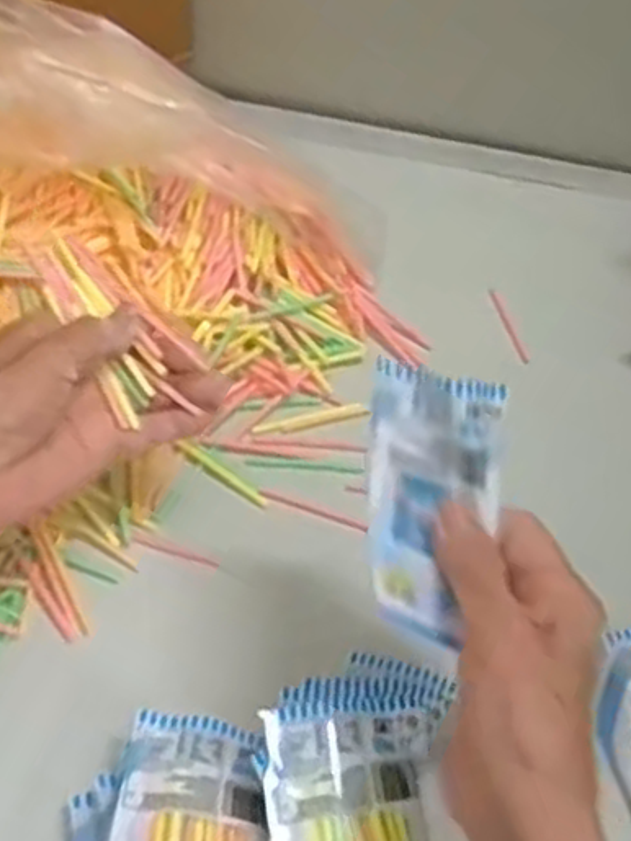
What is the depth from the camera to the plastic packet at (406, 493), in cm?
39.2
